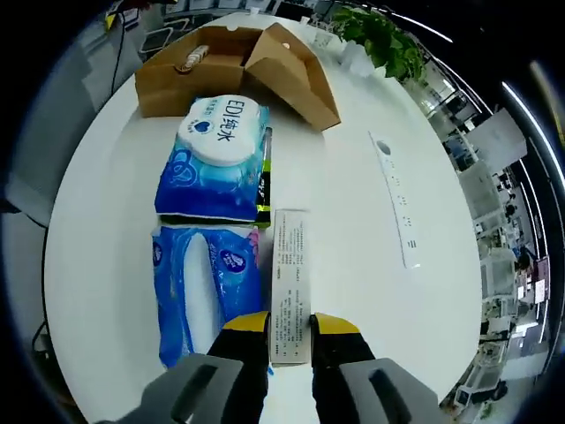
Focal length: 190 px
The blue tissue pack seen at column 207, row 287 has a depth from the camera of 10.5 cm.
The picture puts the flat socket strip seen at column 397, row 208 at a depth of 29.6 cm.
Measured from the camera, the long flat white printed pack seen at column 290, row 274 is 12.3 cm away.
The 3D distance between the blue tissue pack seen at column 207, row 287 and the long flat white printed pack seen at column 290, row 274 comes to 5.5 cm.
The camera is separated from pixel column 360, row 280 by 22.2 cm.
Depth-wise, pixel column 320, row 291 exceeds pixel column 274, row 314 by 8.8 cm.
Relative to the camera, pixel column 354, row 81 sits at a depth of 45.5 cm.
The distance of the flat socket strip seen at column 397, row 208 from pixel column 354, row 81 is about 47.7 cm.
